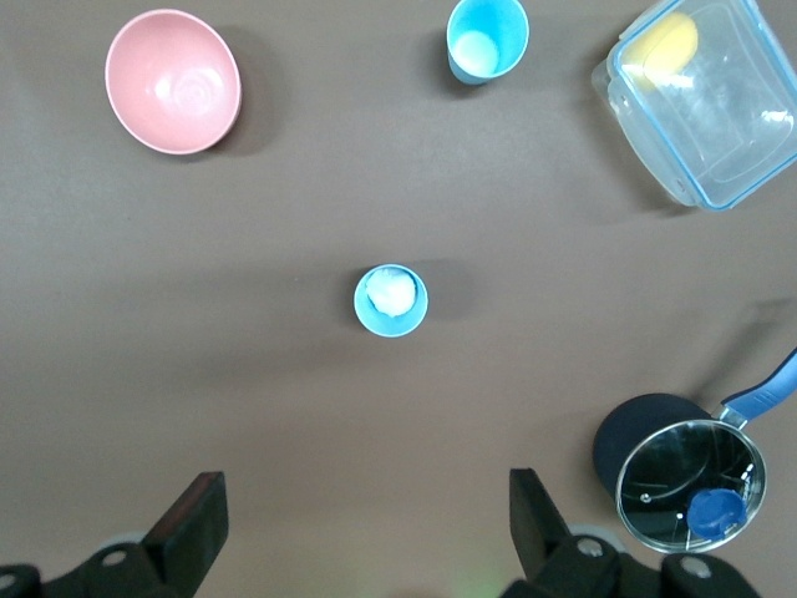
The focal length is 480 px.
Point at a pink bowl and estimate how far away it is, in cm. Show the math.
Pixel: (171, 80)
Edges: (114, 111), (231, 53)
Apparent size = √((231 − 114)² + (111 − 53)²) = 131 px
Actual size ≈ 13.7 cm
Distance = focal length × actual size / apparent size = 480 × 13.7 / 131 = 50.2 cm
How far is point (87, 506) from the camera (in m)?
0.65
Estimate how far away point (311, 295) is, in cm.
58.2
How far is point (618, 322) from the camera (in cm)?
58.6
